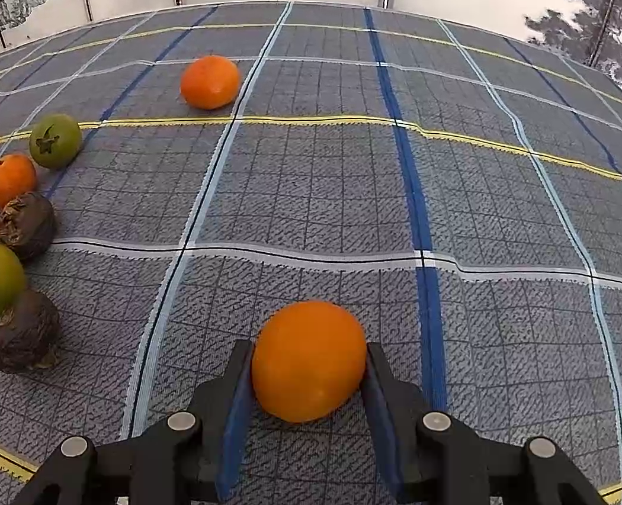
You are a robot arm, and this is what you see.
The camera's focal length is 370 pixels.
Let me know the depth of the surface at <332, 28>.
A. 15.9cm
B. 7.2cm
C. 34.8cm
C
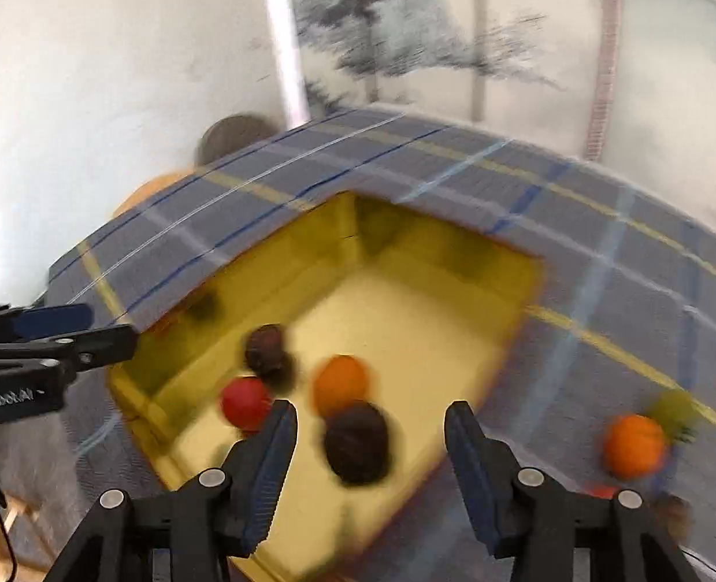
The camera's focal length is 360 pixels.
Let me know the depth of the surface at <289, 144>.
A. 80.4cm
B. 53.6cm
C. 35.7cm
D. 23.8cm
B
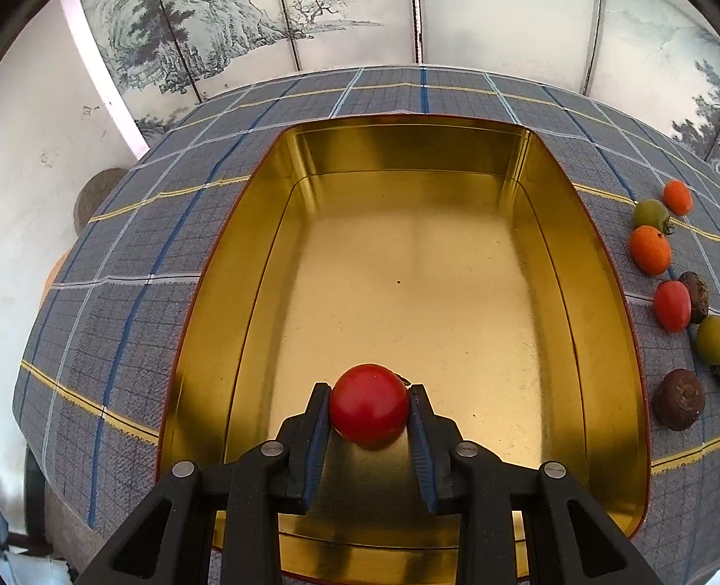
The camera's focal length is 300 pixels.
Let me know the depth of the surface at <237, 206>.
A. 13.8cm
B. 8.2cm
A
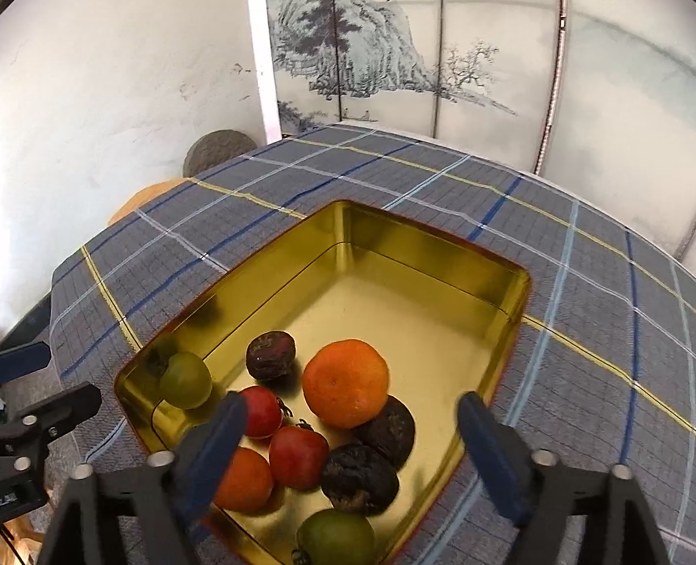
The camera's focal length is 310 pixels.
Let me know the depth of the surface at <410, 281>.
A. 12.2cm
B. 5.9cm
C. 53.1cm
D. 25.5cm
D
